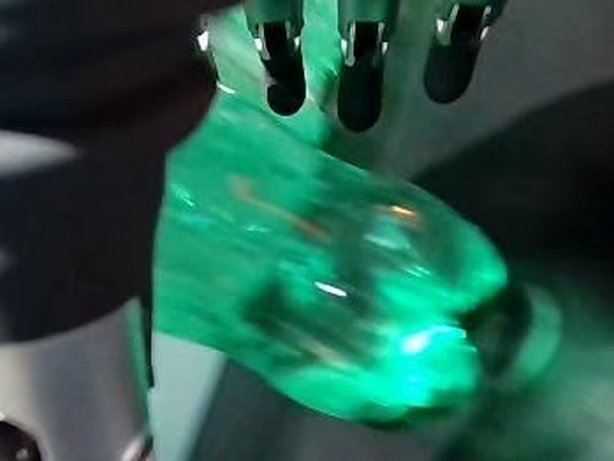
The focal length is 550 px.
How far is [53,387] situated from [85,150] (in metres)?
0.03

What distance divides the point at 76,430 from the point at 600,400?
0.442ft

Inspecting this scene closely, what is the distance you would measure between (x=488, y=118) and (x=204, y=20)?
0.19 meters

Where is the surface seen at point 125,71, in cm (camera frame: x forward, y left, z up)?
(5.2, 1.7, 1.5)

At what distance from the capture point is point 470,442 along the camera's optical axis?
0.17m

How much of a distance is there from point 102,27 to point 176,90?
0.038ft

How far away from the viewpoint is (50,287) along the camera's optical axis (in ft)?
0.20

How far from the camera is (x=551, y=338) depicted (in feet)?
0.55

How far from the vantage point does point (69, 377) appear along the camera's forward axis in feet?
0.22

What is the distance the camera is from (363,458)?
206 mm

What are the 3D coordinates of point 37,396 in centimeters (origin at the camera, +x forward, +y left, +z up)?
(6.8, 3.4, -2.1)

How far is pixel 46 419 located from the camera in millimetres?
70

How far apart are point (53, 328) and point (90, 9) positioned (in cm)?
3.7

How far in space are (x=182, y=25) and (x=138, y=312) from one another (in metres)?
0.04

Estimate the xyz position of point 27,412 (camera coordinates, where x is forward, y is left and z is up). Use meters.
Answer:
(0.069, 0.036, -0.023)

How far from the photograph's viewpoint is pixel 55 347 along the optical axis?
0.07 meters

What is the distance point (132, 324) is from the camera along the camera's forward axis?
7.2 centimetres

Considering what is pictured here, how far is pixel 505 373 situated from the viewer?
0.17 meters
